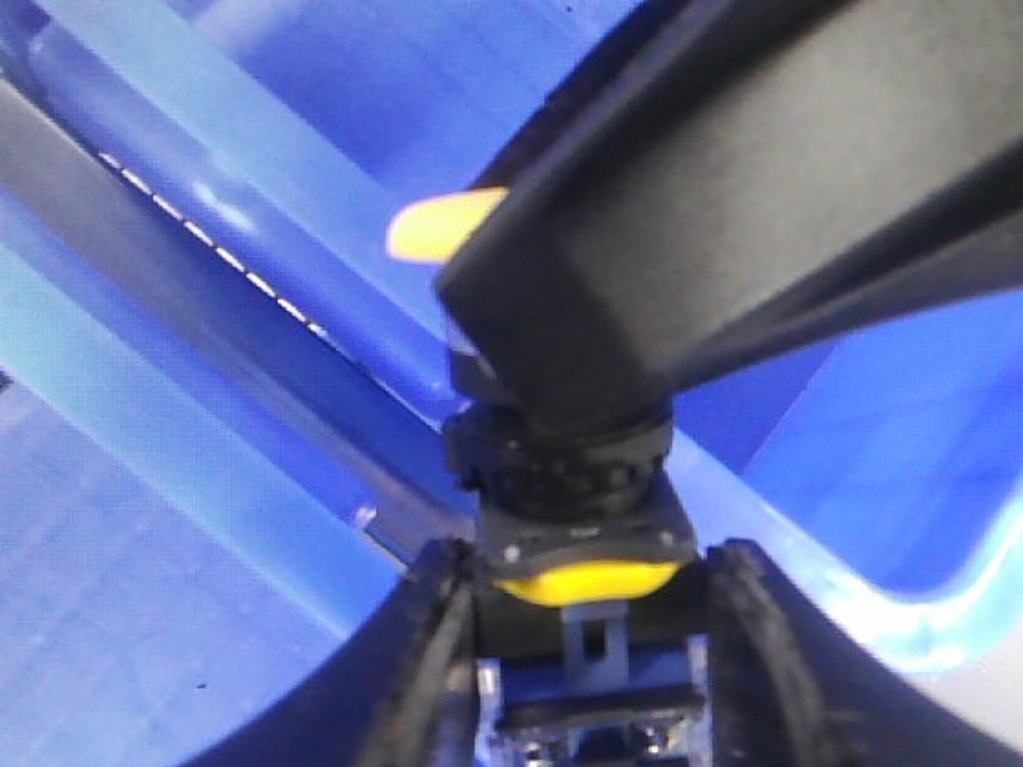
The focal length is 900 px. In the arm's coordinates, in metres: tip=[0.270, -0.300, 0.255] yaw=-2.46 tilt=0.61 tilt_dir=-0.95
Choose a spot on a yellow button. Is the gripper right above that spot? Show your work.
Yellow button: at (585, 581)
Spot straight below the gripper: (582, 658)
Error right in the picture ≈ -0.001 m
Error up in the picture ≈ 0.010 m
Picture right, in the arm's axes = (cos(yaw), sin(yaw)) = (cos(-2.46), sin(-2.46)) = (-0.777, -0.630)
Picture up, in the arm's axes = (-sin(yaw), cos(yaw)) = (0.630, -0.777)
Move = error right × picture right + error up × picture up = -0.001 × (-0.777, -0.630) + 0.010 × (0.630, -0.777) = (0.007, -0.007) m
Goal = tip + move = (0.270, -0.300) + (0.007, -0.007) = (0.277, -0.307) m
Distance to move = √(0.007² + (-0.007)²) = 0.010 m
Lined up (within 0.02 m)? 0.010 < 0.02, so yes
